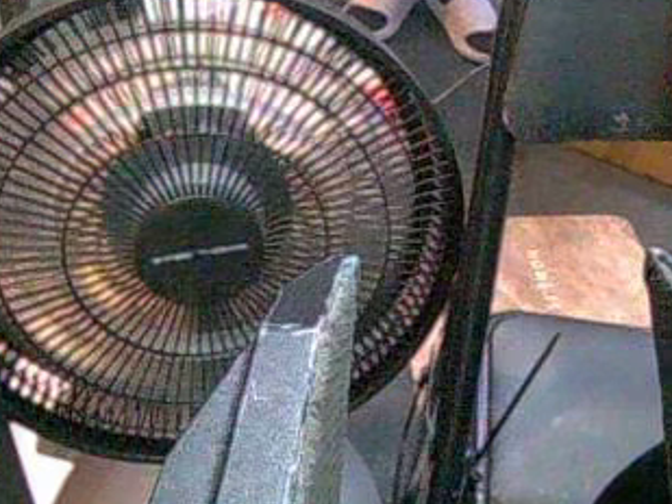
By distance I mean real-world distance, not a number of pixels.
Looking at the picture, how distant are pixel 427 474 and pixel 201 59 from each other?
10.19 inches

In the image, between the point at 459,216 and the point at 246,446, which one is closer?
the point at 246,446

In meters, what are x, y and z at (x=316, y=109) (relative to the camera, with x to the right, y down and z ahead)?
(-0.011, -0.081, 0.500)

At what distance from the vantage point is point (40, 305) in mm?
533

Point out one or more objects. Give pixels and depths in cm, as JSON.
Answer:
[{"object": "fan", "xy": [192, 220], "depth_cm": 51.5}]

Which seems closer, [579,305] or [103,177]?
[103,177]

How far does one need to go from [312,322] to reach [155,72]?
1.349ft

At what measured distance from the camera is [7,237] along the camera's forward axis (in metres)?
0.508

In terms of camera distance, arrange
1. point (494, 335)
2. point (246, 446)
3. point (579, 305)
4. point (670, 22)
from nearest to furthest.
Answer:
1. point (246, 446)
2. point (670, 22)
3. point (494, 335)
4. point (579, 305)

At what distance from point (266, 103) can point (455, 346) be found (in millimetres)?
170

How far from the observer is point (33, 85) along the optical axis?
471 mm

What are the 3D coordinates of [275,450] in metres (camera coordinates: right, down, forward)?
(-0.005, 0.017, 0.077)

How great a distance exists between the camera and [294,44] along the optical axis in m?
0.480

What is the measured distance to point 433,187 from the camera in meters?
0.523

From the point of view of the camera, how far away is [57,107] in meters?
0.479

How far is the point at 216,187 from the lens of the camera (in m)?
0.509

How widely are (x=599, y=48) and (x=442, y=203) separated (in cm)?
14.9

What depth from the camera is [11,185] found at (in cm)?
49.4
